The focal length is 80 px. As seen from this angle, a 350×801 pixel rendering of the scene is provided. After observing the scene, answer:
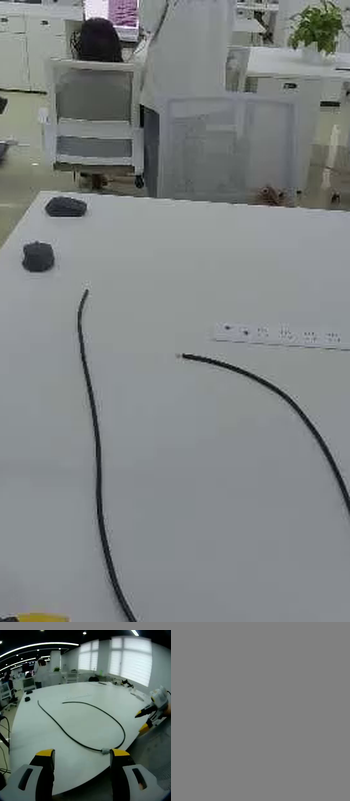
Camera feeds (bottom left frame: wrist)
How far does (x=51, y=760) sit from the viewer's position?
0.073 meters

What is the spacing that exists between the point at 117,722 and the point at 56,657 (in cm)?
575.0

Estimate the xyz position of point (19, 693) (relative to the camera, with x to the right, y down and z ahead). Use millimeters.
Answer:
(-3863, -1303, 3093)

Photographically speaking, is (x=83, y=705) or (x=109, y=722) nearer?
(x=109, y=722)

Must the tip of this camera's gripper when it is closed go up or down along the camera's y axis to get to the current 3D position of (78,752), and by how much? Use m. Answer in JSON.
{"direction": "down", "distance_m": 0.081}

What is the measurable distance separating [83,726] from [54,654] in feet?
18.835

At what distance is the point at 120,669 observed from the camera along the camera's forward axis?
2084 millimetres

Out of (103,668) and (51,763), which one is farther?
(103,668)

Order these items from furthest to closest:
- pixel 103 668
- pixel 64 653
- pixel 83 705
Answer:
1. pixel 64 653
2. pixel 103 668
3. pixel 83 705

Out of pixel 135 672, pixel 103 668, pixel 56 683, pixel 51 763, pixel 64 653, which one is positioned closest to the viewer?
pixel 51 763

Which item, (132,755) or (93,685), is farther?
(93,685)

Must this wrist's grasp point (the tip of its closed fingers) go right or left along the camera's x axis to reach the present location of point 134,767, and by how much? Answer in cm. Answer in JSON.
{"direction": "right", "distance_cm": 5.4}

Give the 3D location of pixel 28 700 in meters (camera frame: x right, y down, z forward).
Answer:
(-0.557, -0.147, 0.574)

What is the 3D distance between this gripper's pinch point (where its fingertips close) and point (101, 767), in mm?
170

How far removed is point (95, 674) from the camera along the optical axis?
271.0 centimetres

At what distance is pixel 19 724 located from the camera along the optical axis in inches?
12.64

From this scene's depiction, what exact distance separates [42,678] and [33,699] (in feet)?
2.544

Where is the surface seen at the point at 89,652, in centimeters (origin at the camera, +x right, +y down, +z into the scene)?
(23.3, -312.3, 278.7)

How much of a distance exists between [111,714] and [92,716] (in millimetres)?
134

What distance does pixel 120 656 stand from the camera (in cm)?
183.3

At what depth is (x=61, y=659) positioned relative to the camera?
15.877 ft

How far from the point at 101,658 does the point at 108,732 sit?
10.845 ft

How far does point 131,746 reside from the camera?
11.39 inches

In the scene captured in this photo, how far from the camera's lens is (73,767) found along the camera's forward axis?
0.687 ft

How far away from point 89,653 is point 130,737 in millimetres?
4032

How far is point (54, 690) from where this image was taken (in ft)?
2.721

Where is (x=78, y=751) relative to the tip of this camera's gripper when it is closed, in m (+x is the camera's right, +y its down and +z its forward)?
(-0.025, 0.079, 0.149)
